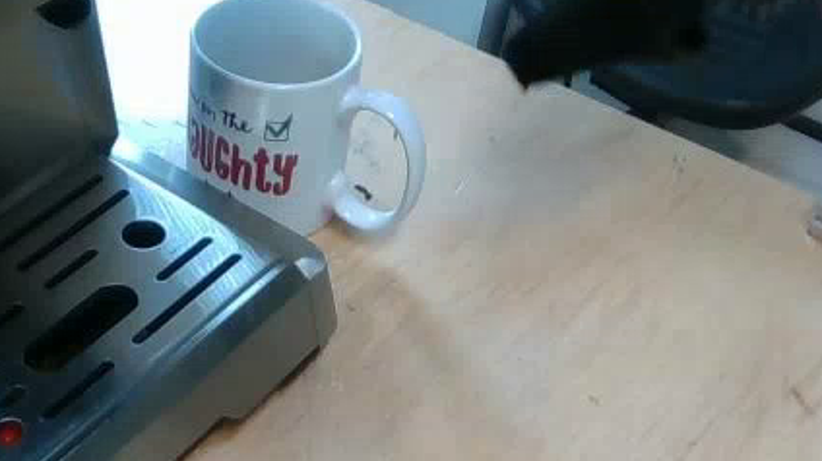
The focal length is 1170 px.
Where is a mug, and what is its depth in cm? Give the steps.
Pixel: (274, 103)
Edges: (189, 108), (418, 120)
Apparent size = √((418 − 189)² + (120 − 108)²) = 229 px
Actual size ≈ 10.6 cm
Distance from the camera = focal length × actual size / apparent size = 1170 × 10.6 / 229 = 54.2 cm
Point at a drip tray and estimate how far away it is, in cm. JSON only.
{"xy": [51, 359], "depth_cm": 45.1}
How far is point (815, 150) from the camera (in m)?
1.384
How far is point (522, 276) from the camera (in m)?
0.578
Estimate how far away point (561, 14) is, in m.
0.451
